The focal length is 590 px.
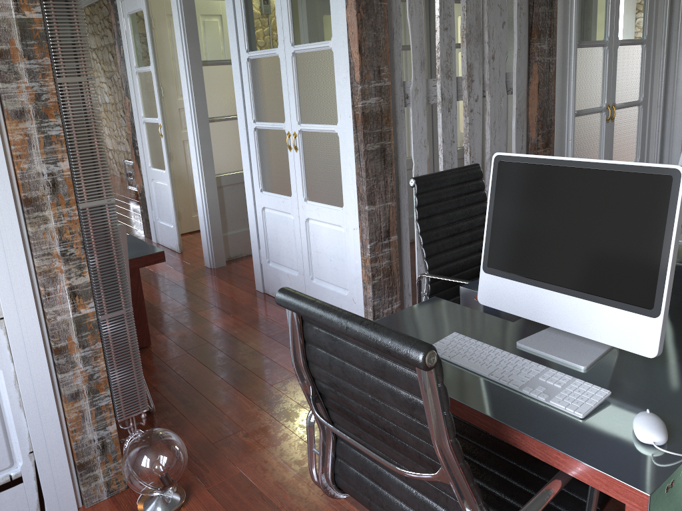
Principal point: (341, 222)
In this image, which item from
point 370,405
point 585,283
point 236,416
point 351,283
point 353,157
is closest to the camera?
point 370,405

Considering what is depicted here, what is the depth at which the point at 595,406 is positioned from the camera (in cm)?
123

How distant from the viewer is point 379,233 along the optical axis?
8.79 ft

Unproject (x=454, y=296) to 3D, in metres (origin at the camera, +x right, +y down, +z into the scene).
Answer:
(0.48, 0.31, 2.47)

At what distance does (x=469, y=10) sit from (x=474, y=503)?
2.44 m

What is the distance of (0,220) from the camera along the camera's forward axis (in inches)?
71.3

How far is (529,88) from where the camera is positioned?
3302mm

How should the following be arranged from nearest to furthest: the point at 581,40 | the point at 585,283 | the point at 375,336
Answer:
the point at 375,336 < the point at 585,283 < the point at 581,40

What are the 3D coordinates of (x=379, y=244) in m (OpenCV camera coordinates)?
(0.18, 0.10, 2.69)

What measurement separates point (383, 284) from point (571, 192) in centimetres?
143

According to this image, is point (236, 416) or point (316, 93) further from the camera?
point (316, 93)

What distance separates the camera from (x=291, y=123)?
3.43 m

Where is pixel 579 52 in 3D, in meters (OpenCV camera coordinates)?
(1.44, -1.03, 3.57)

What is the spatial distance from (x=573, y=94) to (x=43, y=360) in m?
3.03

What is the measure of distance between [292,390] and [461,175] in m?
1.28

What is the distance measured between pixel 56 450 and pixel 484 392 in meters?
1.53

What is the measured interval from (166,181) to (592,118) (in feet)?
11.2

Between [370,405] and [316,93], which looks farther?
[316,93]

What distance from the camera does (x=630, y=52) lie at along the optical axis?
3.96 metres

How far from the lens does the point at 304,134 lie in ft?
11.1

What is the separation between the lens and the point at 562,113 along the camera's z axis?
11.3 ft

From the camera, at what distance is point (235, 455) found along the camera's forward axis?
2.35 metres
